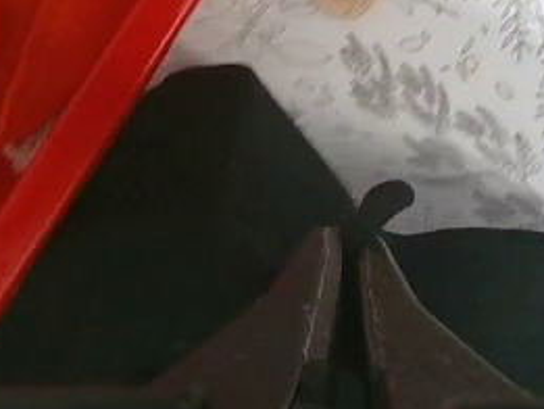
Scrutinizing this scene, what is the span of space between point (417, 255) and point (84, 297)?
0.12 meters

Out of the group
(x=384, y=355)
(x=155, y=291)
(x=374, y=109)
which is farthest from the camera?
(x=374, y=109)

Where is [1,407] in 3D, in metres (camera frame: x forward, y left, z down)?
(0.036, 0.011, 0.008)

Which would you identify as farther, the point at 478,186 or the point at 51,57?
the point at 478,186

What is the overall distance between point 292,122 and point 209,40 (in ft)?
0.14

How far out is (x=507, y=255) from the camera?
0.978ft

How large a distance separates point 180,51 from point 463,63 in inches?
4.11

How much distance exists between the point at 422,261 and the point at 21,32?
0.516 ft

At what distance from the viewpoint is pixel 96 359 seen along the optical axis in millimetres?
276

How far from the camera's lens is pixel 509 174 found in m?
0.30

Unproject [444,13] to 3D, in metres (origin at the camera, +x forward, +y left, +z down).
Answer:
(0.296, -0.064, -0.071)

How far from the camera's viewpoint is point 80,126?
0.23 m

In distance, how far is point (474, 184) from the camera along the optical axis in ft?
1.00

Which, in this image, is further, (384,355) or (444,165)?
(444,165)

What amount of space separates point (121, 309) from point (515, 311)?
5.50 inches

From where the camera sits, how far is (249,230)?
0.27 m

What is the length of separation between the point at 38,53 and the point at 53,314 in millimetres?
86

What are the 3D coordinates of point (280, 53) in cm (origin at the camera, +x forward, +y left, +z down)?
(29.7, -0.3, -5.5)

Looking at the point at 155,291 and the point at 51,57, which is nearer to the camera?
the point at 51,57

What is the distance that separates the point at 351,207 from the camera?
0.30 metres

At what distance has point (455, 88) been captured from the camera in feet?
0.98

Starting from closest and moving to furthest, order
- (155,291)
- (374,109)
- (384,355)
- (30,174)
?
(384,355)
(30,174)
(155,291)
(374,109)

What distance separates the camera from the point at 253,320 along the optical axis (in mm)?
103
